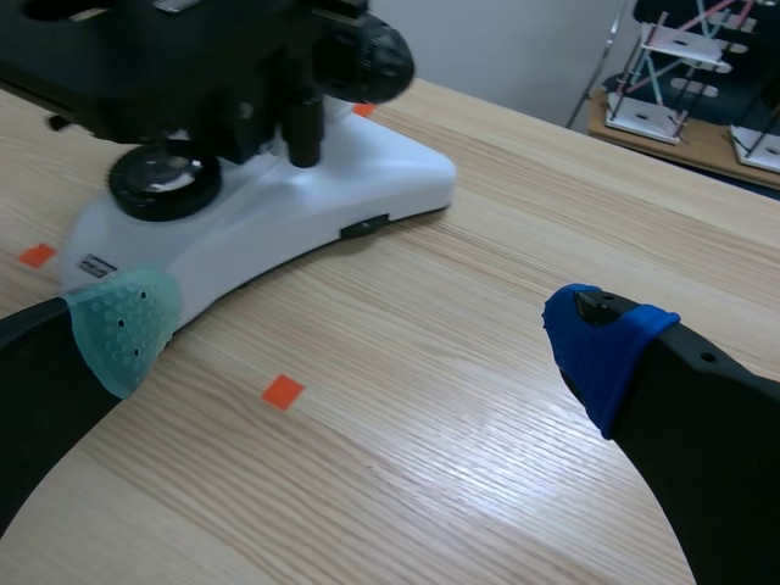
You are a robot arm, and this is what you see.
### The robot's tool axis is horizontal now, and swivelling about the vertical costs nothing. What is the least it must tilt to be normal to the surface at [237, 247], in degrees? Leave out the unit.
10

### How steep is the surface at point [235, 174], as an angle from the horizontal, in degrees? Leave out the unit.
12

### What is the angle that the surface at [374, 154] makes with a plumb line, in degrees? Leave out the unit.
75

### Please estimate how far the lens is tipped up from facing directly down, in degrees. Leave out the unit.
38

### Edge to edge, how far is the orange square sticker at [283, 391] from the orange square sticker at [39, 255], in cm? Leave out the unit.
19.5

